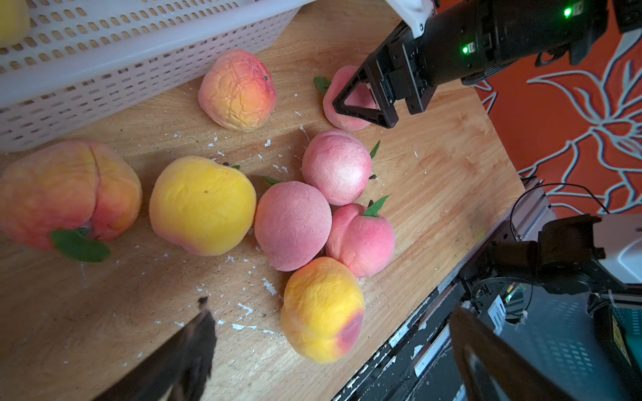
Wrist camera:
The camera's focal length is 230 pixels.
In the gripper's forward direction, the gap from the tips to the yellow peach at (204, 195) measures 8 centimeters.
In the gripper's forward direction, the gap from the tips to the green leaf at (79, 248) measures 6 centimeters.
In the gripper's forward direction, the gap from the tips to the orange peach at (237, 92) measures 16 centimeters.
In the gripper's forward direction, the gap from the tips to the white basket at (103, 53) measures 9 centimeters.
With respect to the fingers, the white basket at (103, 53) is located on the left.
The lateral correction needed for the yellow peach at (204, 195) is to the left.
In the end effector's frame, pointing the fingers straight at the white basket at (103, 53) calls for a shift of 13 centimeters left and 10 centimeters up.
